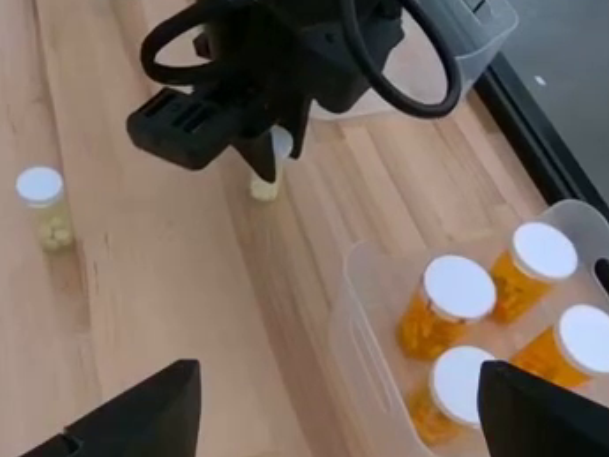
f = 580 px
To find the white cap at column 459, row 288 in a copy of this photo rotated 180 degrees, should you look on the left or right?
left
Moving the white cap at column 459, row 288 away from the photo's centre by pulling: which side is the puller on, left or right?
right
